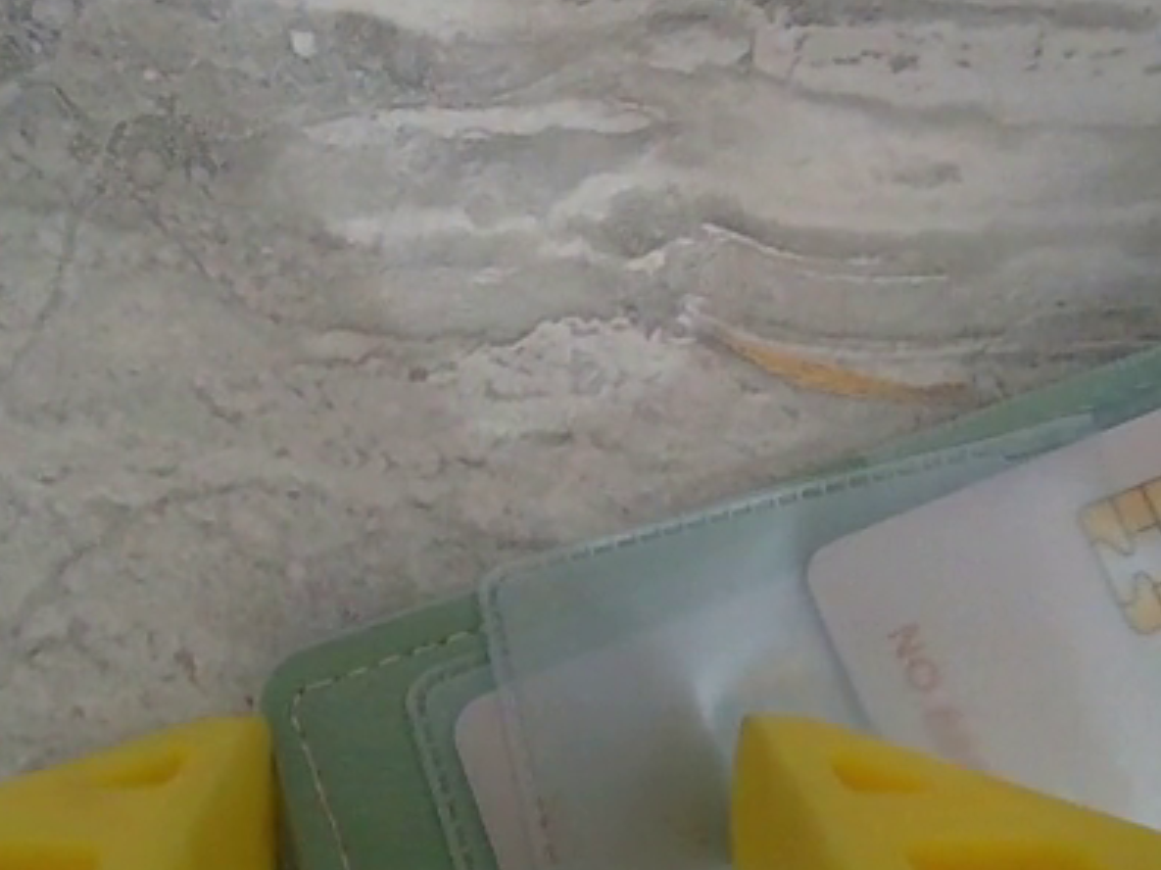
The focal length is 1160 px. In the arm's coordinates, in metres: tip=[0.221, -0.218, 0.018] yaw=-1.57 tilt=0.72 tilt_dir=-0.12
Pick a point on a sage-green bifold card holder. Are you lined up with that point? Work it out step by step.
Sage-green bifold card holder: pixel (377, 715)
Going straight down, the gripper lands at: (503, 782)
Gap right in the image ≈ -0.010 m
Gap up in the image ≈ 0.006 m
Image right, in the arm's axes = (cos(yaw), sin(yaw)) = (cos(-1.57), sin(-1.57)) = (0.001, -1.000)
Image up, in the arm's axes = (-sin(yaw), cos(yaw)) = (1.000, 0.001)
Move = gap right * image right + gap up * image up = -0.010 * (0.001, -1.000) + 0.006 * (1.000, 0.001) = (0.006, 0.010) m
Goal = tip + move = (0.221, -0.218) + (0.006, 0.010) = (0.227, -0.208) m
Distance to move = sqrt(0.006^2 + 0.010^2) = 0.012 m
Lined up (within 0.02 m)? 0.012 < 0.02, so yes
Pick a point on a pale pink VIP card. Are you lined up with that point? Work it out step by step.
Pale pink VIP card: pixel (1150, 624)
Going straight down, the gripper lands at: (503, 782)
Gap right in the image ≈ 0.051 m
Gap up in the image ≈ 0.013 m
Image right, in the arm's axes = (cos(yaw), sin(yaw)) = (cos(-1.57), sin(-1.57)) = (0.001, -1.000)
Image up, in the arm's axes = (-sin(yaw), cos(yaw)) = (1.000, 0.001)
Move = gap right * image right + gap up * image up = 0.051 * (0.001, -1.000) + 0.013 * (1.000, 0.001) = (0.013, -0.051) m
Goal = tip + move = (0.221, -0.218) + (0.013, -0.051) = (0.234, -0.269) m
Distance to move = sqrt(0.013^2 + (-0.051)^2) = 0.053 m
Lined up (within 0.02 m)? 0.053 >= 0.02, so no
